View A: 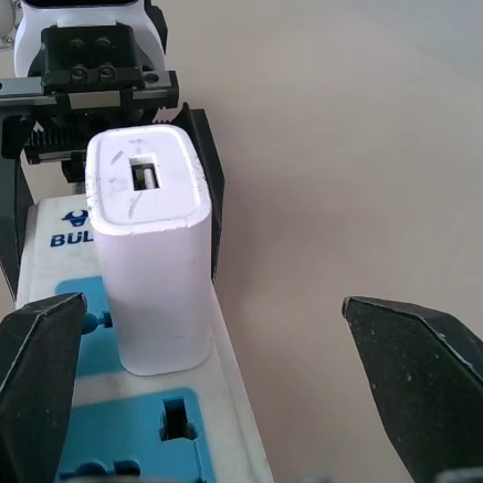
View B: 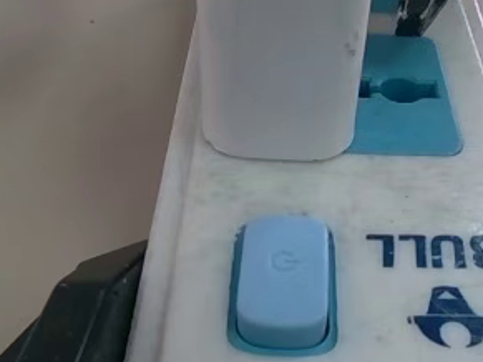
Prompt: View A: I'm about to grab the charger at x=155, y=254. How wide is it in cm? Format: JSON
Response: {"estimate_cm": 2.4}

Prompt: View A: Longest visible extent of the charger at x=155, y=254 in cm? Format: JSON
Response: {"estimate_cm": 6.1}

